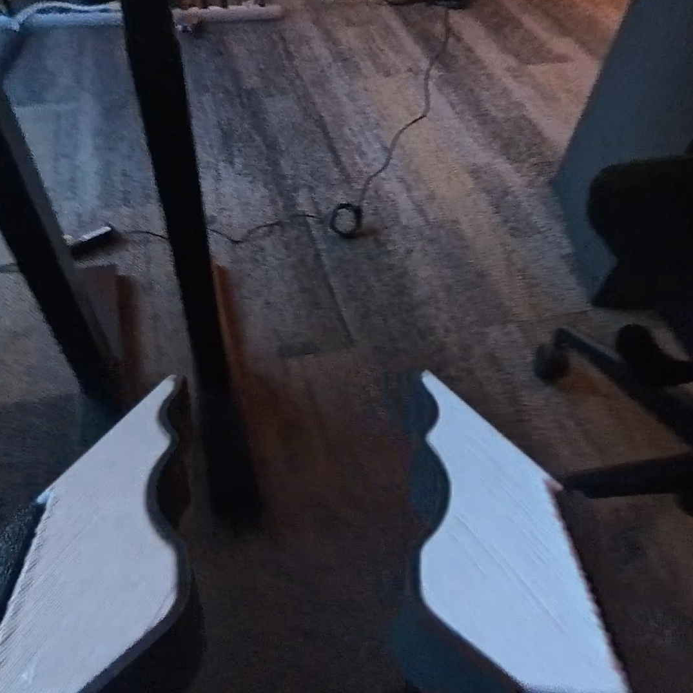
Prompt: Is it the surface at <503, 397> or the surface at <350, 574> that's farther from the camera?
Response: the surface at <503, 397>

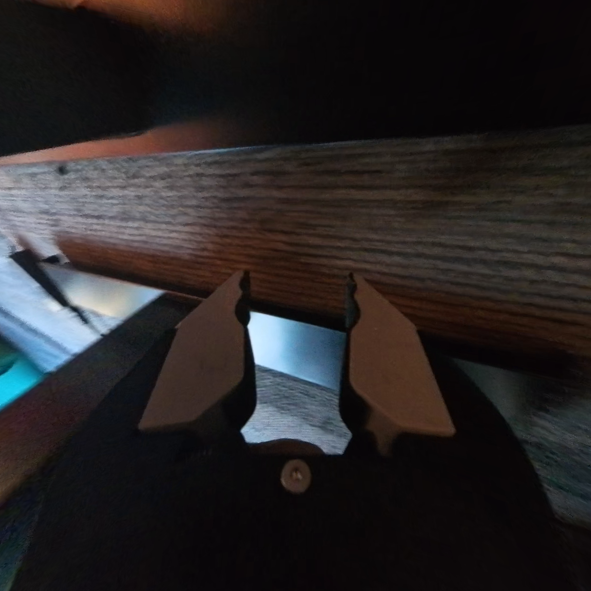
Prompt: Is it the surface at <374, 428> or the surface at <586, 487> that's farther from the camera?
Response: the surface at <586, 487>

